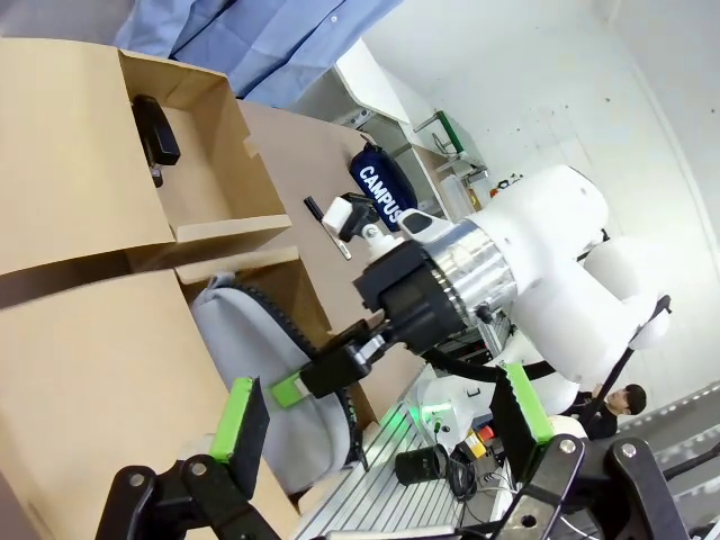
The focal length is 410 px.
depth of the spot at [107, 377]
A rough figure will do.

22 centimeters

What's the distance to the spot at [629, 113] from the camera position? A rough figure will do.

274 centimeters

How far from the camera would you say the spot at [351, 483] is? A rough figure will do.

72 centimeters

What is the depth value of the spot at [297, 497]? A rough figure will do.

34 centimeters

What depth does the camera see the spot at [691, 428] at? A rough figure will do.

265 centimeters

